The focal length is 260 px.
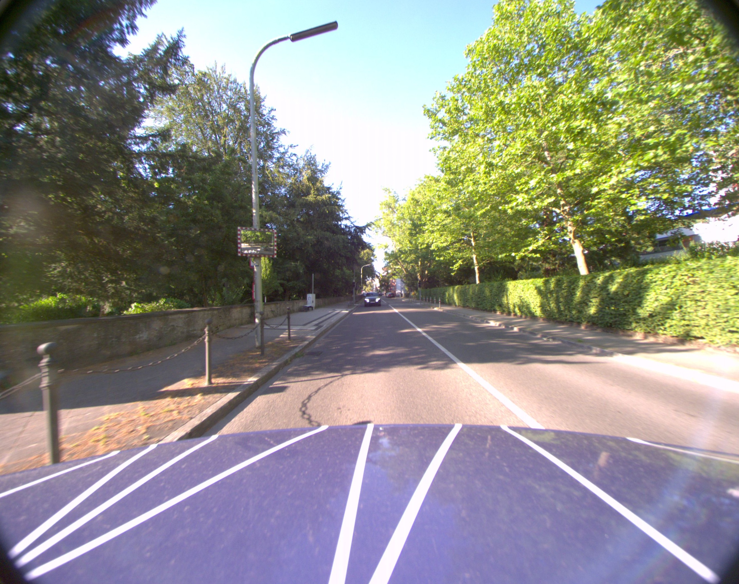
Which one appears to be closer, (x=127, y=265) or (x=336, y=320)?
(x=127, y=265)

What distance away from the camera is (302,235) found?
23.3m

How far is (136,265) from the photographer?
697 centimetres

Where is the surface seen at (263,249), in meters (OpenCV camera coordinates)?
(-2.79, -1.16, 6.71)

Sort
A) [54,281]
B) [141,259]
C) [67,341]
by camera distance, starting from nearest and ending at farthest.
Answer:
[67,341] → [54,281] → [141,259]

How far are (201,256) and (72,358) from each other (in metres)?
5.53

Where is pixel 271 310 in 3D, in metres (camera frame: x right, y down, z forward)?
(-5.33, 0.84, 13.92)

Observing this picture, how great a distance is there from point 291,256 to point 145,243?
891 inches

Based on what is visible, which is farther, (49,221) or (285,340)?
(285,340)

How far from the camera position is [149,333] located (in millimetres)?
6458

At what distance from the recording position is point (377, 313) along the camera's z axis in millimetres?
19606

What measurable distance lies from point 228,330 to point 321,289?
31.6m

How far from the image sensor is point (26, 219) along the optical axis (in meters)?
5.31

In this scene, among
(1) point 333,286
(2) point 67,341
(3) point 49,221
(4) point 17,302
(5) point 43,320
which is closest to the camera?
(2) point 67,341

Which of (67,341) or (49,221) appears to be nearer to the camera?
(67,341)

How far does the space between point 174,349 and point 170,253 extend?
308 centimetres

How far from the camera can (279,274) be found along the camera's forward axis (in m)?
23.3

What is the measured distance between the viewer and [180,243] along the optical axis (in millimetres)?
9596

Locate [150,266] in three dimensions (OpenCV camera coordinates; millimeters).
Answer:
(-6345, -822, 7469)

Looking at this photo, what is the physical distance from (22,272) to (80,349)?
5.96ft

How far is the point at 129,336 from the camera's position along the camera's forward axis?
5.92 metres

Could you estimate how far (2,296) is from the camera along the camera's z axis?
541cm

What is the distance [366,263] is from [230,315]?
67823 mm
